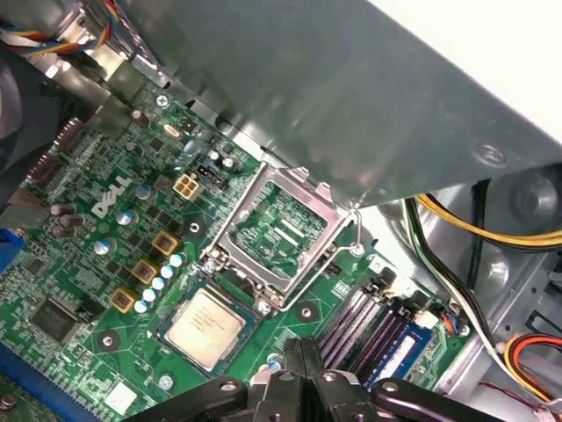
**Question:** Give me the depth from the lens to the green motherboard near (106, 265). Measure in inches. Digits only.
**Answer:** 7.3

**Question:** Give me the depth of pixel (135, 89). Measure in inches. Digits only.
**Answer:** 7.4

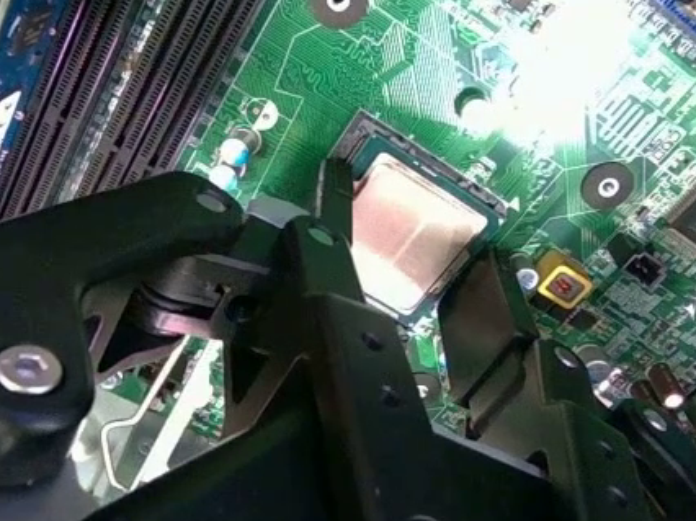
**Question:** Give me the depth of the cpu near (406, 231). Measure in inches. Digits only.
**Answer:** 6.0

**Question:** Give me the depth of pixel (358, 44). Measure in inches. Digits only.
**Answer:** 5.4

